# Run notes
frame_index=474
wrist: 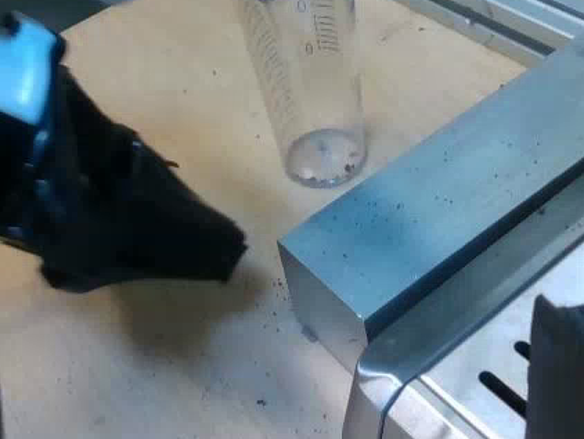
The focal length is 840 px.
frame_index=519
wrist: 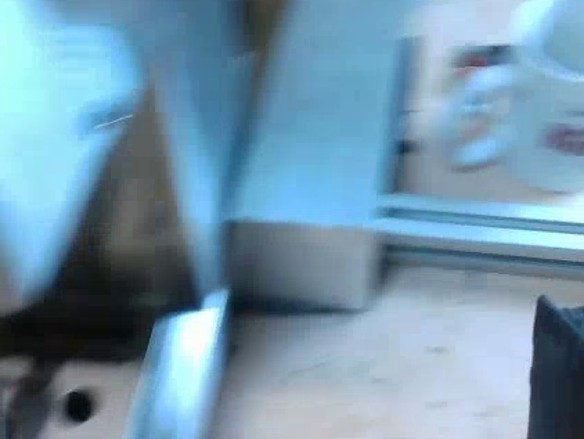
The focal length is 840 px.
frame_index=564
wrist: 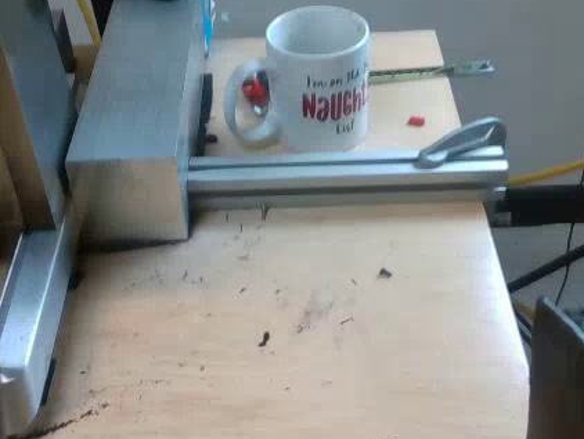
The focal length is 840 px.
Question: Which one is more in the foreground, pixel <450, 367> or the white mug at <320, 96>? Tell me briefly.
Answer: Pixel <450, 367>, it seems.

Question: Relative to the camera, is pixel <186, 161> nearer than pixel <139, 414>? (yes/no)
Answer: No.

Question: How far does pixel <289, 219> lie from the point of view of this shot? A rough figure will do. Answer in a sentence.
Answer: It's 63 cm away.

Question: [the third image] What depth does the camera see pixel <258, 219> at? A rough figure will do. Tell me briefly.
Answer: 63 cm or so.

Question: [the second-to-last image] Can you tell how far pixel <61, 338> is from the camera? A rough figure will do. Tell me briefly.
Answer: Somewhere near 43 cm.

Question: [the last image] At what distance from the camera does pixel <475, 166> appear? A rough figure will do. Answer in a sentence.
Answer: I'd say 62 cm.

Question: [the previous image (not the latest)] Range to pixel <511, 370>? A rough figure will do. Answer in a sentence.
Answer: The depth is 46 cm.

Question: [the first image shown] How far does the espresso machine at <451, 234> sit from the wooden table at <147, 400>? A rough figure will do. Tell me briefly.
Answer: 14 cm or so.

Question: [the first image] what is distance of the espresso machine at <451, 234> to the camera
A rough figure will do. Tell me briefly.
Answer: Estimated at 30 cm.

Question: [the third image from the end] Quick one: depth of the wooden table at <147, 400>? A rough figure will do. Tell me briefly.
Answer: Somewhere near 34 cm.

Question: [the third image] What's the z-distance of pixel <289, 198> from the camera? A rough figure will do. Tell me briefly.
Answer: Somewhere near 64 cm.

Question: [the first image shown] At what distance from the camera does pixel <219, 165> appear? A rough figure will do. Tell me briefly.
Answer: Roughly 42 cm from the viewpoint.

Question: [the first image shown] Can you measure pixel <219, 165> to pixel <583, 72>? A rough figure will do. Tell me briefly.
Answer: Roughly 17 cm.

